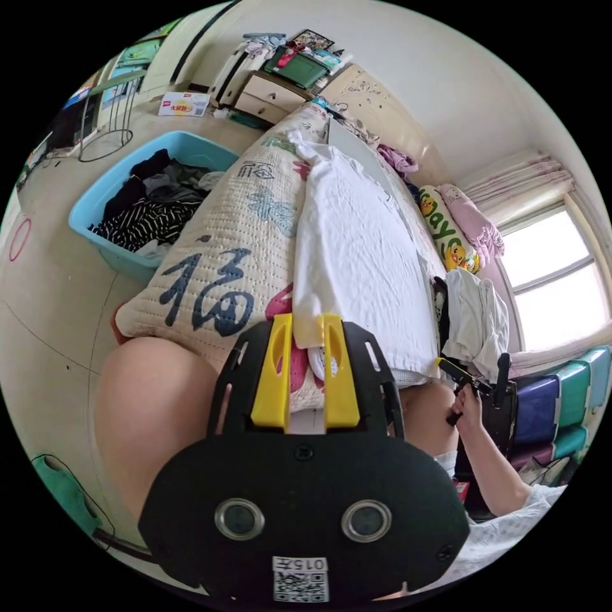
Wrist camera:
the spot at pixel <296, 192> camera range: 30.0 cm
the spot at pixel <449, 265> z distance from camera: 123.2 cm
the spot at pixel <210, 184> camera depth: 55.8 cm
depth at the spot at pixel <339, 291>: 26.3 cm
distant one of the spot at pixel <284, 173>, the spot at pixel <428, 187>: the spot at pixel <428, 187>
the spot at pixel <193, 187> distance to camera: 54.9 cm
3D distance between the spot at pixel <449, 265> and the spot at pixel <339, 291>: 155.8 cm
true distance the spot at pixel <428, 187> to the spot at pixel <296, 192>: 204.1 cm
